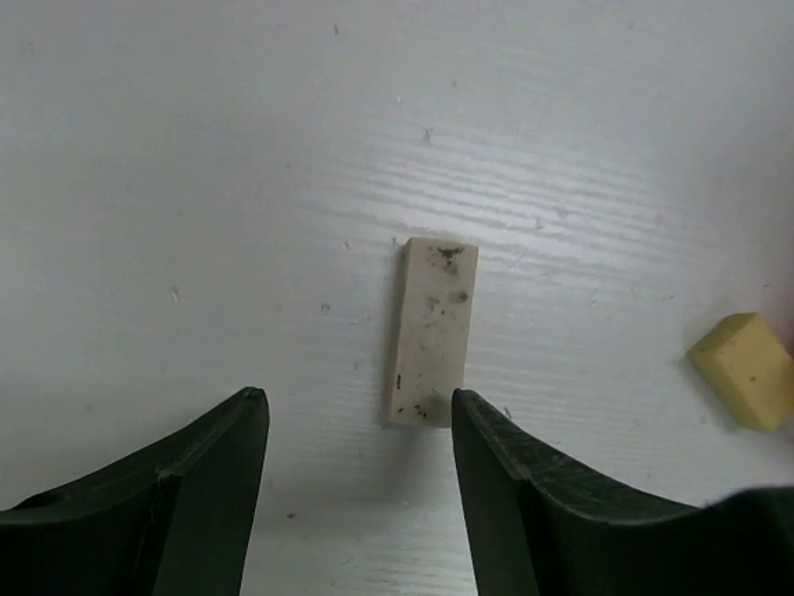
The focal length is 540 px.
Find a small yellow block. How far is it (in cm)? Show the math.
Location: (750, 388)
Opposite edges: (718, 327), (787, 417)
Apparent span = sqrt((787 - 718)**2 + (417 - 327)**2) = 113 px
Physical span ~ 3.5 cm
Depth = focal length * physical span / apparent span = 540 * 3.5 / 113 = 16.7 cm
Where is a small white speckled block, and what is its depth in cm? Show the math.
Location: (431, 329)
Opposite edges: (420, 424), (442, 238)
Apparent span = sqrt((442 - 420)**2 + (424 - 238)**2) = 187 px
Physical span ~ 5.3 cm
Depth = focal length * physical span / apparent span = 540 * 5.3 / 187 = 15.3 cm
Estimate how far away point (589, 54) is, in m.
0.172
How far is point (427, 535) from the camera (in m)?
0.165
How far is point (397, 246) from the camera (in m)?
0.164
